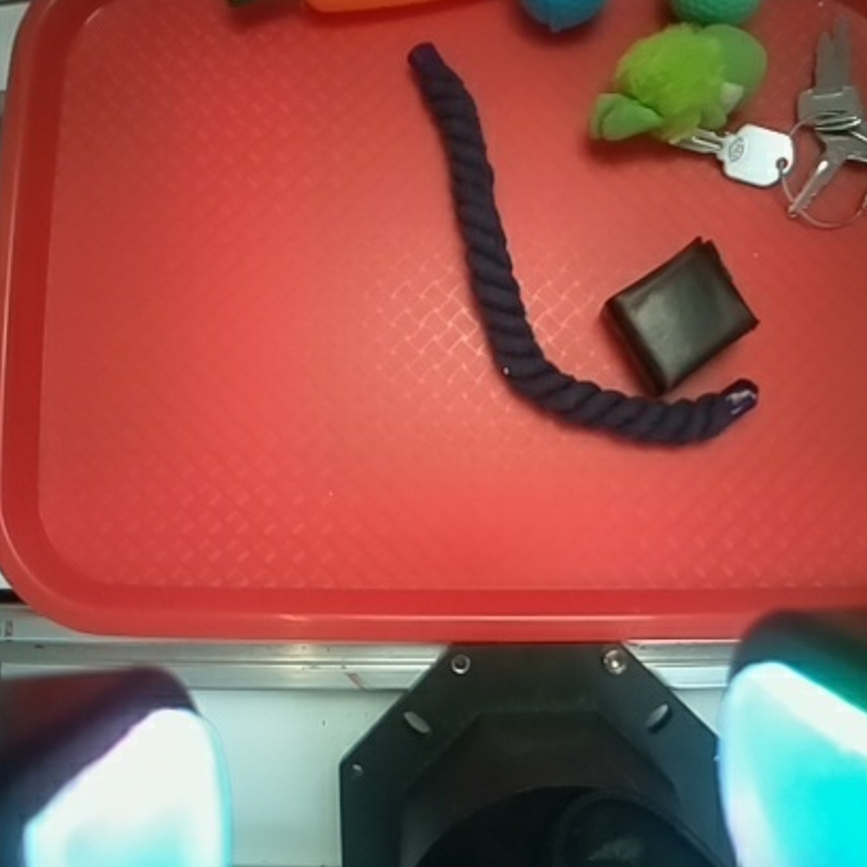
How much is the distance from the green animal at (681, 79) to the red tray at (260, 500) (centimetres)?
23.5 cm
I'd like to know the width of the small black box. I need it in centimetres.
4.9 cm
